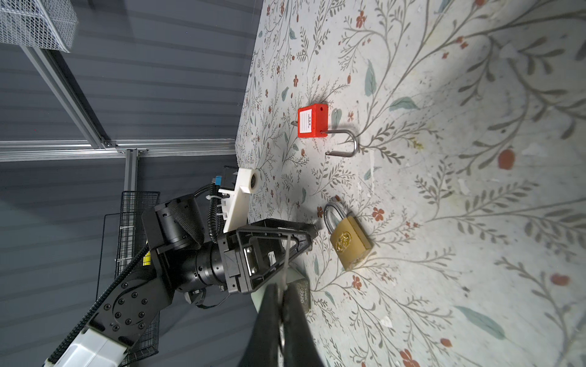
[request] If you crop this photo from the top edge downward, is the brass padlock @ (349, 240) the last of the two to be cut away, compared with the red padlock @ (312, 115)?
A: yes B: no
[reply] A
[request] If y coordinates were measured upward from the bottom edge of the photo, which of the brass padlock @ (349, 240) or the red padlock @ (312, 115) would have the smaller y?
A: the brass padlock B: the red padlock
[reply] A
